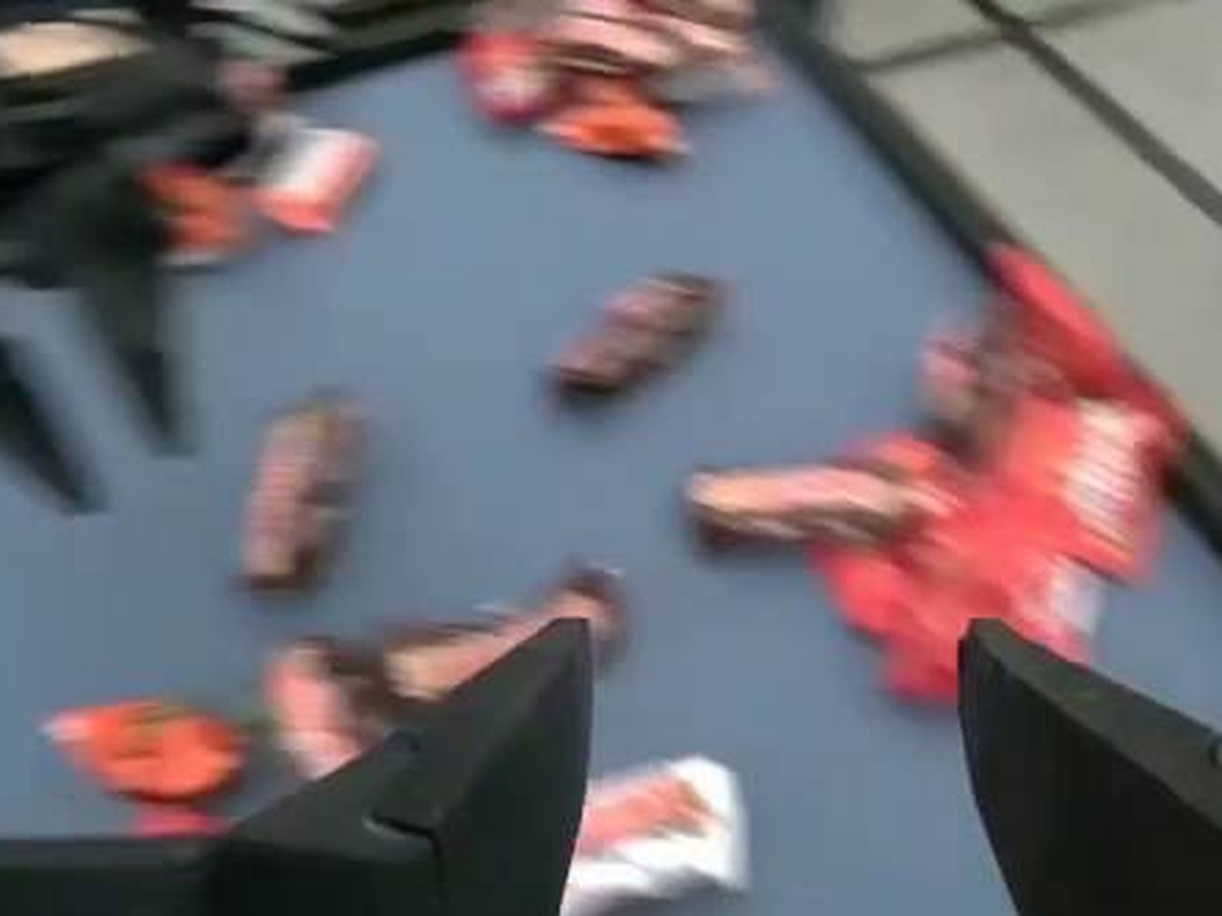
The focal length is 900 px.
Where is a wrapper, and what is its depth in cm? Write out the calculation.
Location: (666, 818)
Opposite edges: (630, 770), (659, 896)
Span in pixels = sqrt((659 - 630)^2 + (896 - 770)^2) = 129 px
True span ≈ 4.0 cm
Distance = focal length * true span / span in pixels = 900 * 4.0 / 129 = 27.9 cm
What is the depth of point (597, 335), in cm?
41.9
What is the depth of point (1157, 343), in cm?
153.4
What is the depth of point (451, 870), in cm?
6.0
